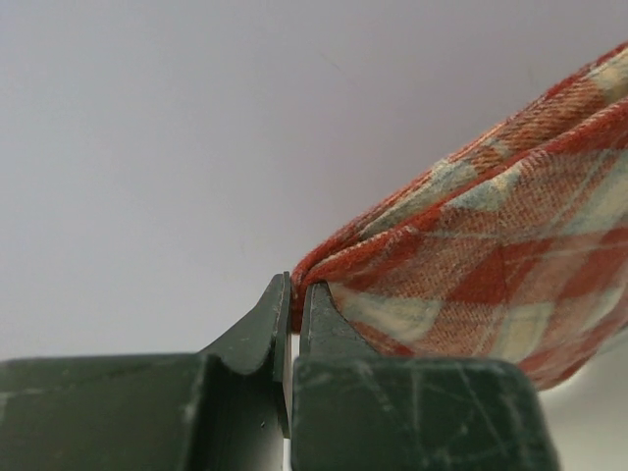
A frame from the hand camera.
Estimate depth: the spot at pixel <210, 222>.
A: 326 millimetres
B: 156 millimetres
-> A
depth from camera for the spot at pixel <238, 326>
A: 55 millimetres
B: 94 millimetres
-> B
How far from the spot at pixel <238, 326> is the spot at pixel <187, 83>?
A: 405 millimetres
B: 146 millimetres
C: 243 millimetres
-> C
Tell me the distance from the camera to the spot at pixel <187, 83>.
A: 280 millimetres
B: 128 millimetres
-> A
